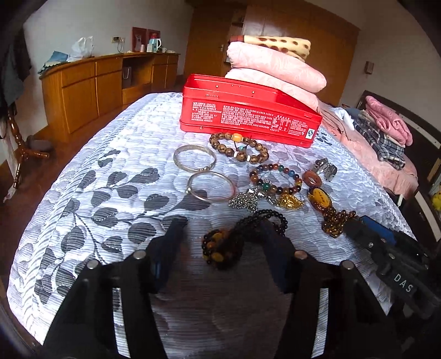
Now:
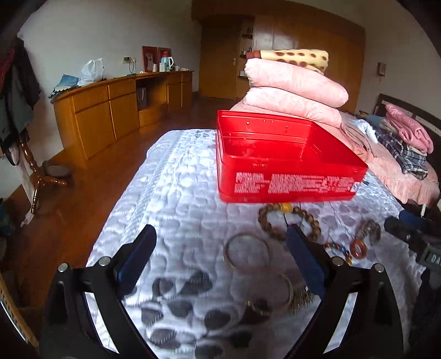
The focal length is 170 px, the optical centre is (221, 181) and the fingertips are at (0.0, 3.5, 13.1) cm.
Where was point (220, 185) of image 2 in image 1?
[180, 116]
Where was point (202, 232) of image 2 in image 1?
[160, 145]
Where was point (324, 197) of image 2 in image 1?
[278, 138]
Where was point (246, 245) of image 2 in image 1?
[194, 154]
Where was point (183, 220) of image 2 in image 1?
[146, 139]
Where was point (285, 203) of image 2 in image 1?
[237, 133]
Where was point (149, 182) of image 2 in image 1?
[125, 119]
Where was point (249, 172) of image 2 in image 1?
[203, 102]
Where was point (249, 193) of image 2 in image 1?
[204, 121]
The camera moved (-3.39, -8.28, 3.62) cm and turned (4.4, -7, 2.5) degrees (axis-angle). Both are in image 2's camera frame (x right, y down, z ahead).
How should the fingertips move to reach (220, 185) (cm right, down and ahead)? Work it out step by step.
Same point in image 1: (180, 116)
Lens distortion: too large to triangulate
Estimated depth ≈ 21.8 cm
Right of the camera = (x - centre x) · depth / focal length = (220 - 221) · 21.8 / 170 = -0.1 cm
Down from the camera = (y - centre y) · depth / focal length = (185 - 181) · 21.8 / 170 = 0.5 cm
From the fingertips = (right, down, depth) - fingertips = (-0.1, 0.5, 21.8) - (0.0, 3.5, 13.1) = (-0.1, -3.0, 8.7) cm
Between the fingers? no
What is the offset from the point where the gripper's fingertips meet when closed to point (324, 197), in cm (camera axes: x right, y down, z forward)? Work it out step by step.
Same point in image 1: (278, 138)
Lens distortion: too large to triangulate
Estimated depth ≈ 22.6 cm
Right of the camera ≈ 15.8 cm
Down from the camera ≈ 2.5 cm
From the fingertips = (right, down, depth) - fingertips = (15.8, 2.5, 22.6) - (0.0, 3.5, 13.1) = (15.8, -1.0, 9.5) cm
Between the fingers? no
